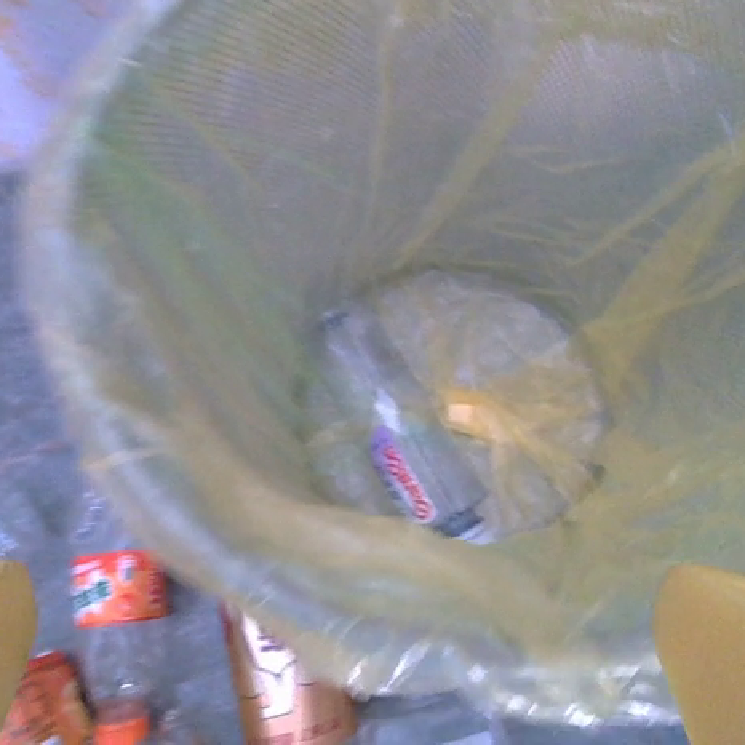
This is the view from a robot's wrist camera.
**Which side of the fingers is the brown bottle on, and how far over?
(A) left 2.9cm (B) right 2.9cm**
(A)

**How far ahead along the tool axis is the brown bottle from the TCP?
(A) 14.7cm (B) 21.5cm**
(A)

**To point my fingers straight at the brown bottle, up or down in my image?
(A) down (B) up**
(A)

